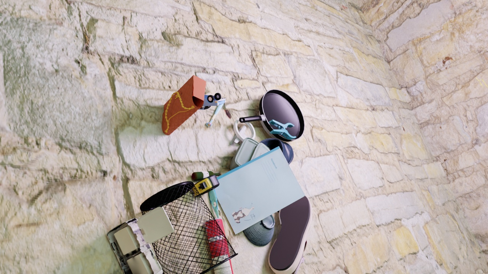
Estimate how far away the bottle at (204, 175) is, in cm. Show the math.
Opposite edges: (191, 176), (220, 174)
Actual span across the line of sight ≈ 9.0 cm
Apparent span = √((220 - 191)² + (176 - 174)²) = 29 px
Focal length ≈ 350 px
Distance from the camera = focal length × actual span / apparent span = 350 × 9.0 / 29 = 108.6 cm
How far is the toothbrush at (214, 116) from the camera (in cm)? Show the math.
Opposite edges: (221, 104), (207, 126)
Actual span across the line of sight ≈ 9.4 cm
Apparent span = √((221 - 207)² + (126 - 104)²) = 26 px
Distance from the camera = focal length × actual span / apparent span = 350 × 9.4 / 26 = 126.5 cm
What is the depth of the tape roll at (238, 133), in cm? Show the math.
Opposite edges: (233, 130), (255, 130)
Actual span across the line of sight ≈ 7.7 cm
Apparent span = 255 - 233 = 22 px
Distance from the camera = focal length × actual span / apparent span = 350 × 7.7 / 22 = 122.5 cm
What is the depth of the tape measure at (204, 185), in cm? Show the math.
Opposite edges: (193, 191), (217, 180)
Actual span across the line of sight ≈ 7.8 cm
Apparent span = √((217 - 193)² + (191 - 180)²) = 26 px
Distance from the camera = focal length × actual span / apparent span = 350 × 7.8 / 26 = 105.0 cm
